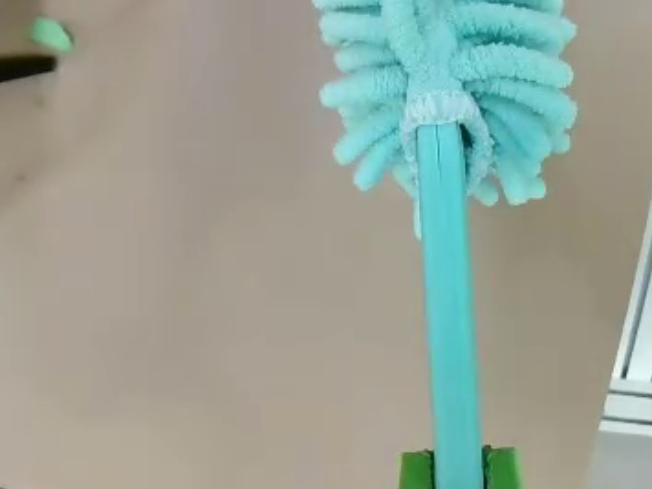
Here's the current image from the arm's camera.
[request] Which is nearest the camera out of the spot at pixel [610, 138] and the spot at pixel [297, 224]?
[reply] the spot at pixel [610, 138]
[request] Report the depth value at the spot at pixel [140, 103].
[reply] 0.420 m
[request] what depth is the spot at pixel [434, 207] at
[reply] 0.132 m
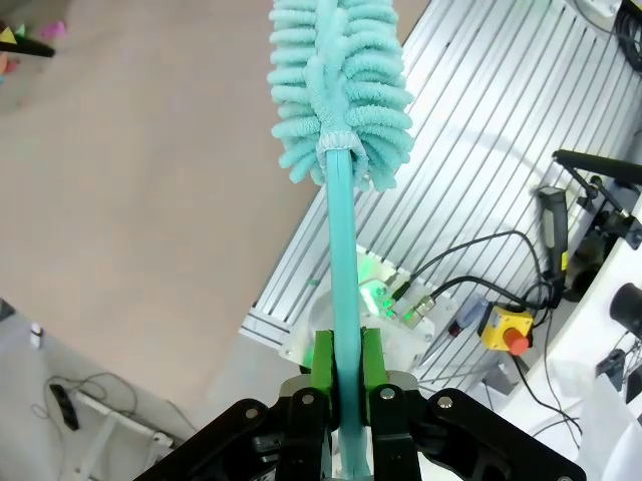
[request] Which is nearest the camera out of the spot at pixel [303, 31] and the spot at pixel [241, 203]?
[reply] the spot at pixel [303, 31]
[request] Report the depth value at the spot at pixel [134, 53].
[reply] 0.341 m
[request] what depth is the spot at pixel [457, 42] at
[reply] 0.485 m
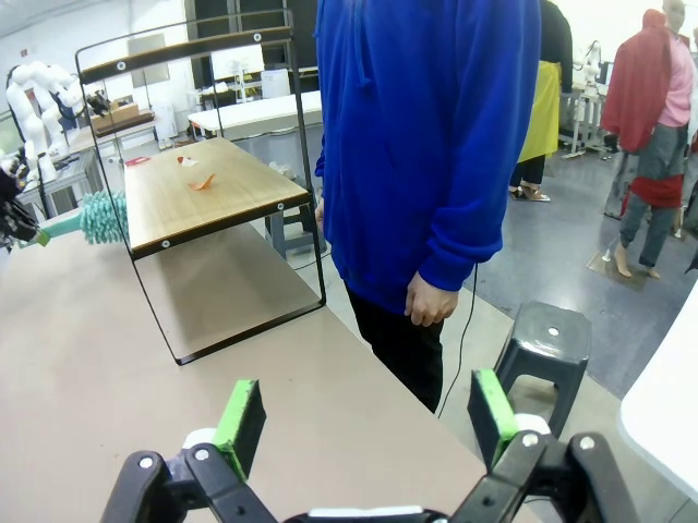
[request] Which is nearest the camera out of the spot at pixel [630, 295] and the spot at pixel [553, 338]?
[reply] the spot at pixel [553, 338]
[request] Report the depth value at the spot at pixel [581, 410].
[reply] 1.222 m
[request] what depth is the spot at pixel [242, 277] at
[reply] 0.591 m
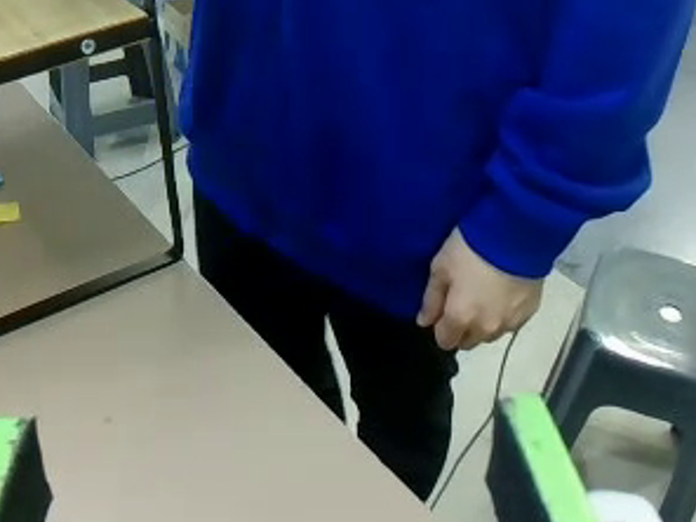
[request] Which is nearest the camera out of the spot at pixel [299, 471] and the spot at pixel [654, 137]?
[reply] the spot at pixel [299, 471]
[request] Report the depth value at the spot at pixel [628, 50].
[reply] 0.427 m
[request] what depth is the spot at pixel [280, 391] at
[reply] 0.436 m
